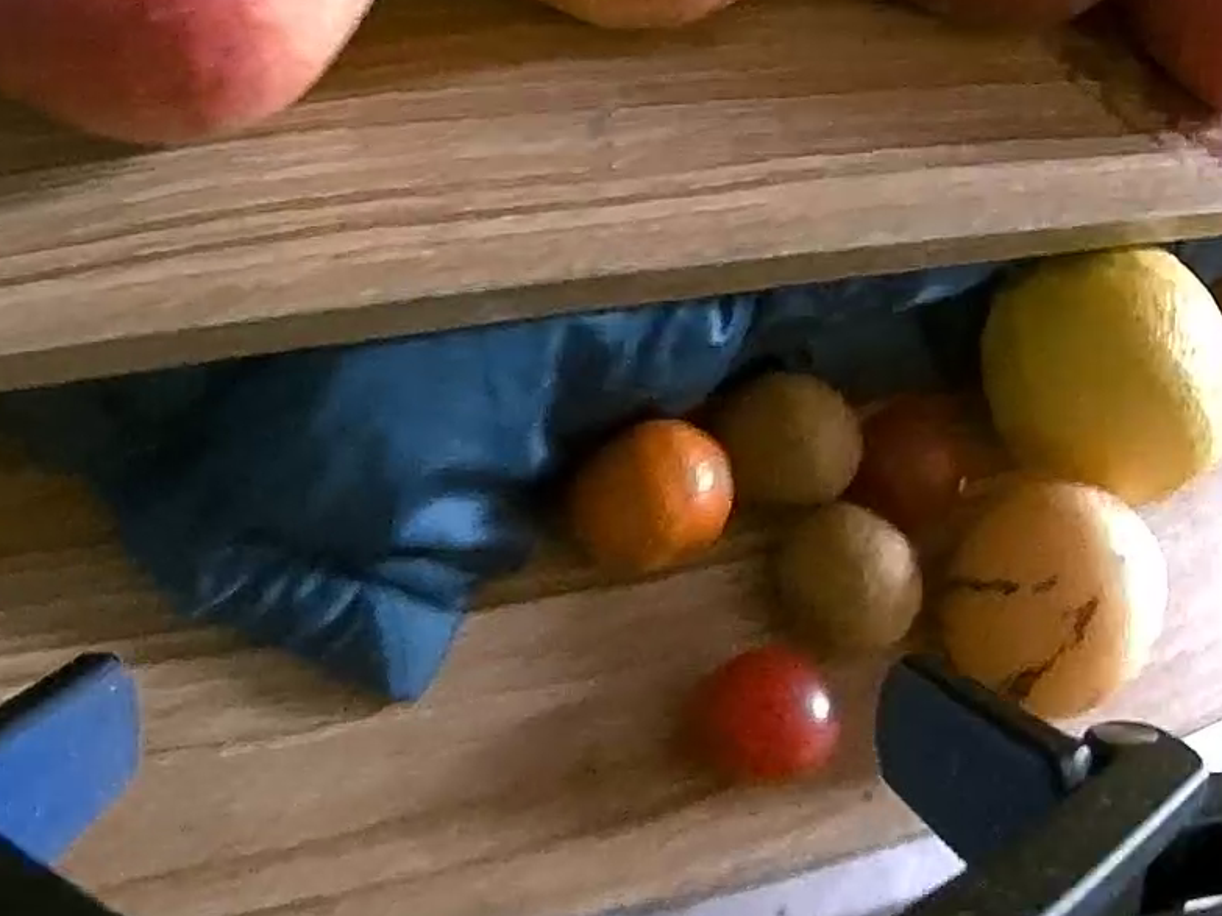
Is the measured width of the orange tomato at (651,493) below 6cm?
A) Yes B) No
A) Yes
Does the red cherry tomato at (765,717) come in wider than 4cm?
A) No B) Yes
A) No
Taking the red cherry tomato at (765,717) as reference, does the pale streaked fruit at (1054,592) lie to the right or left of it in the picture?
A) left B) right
B) right
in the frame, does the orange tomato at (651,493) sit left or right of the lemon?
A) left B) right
A) left
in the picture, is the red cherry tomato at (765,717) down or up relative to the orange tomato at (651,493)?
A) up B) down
B) down
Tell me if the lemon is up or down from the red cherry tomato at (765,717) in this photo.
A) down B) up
B) up
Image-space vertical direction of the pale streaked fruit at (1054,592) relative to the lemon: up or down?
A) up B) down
B) down
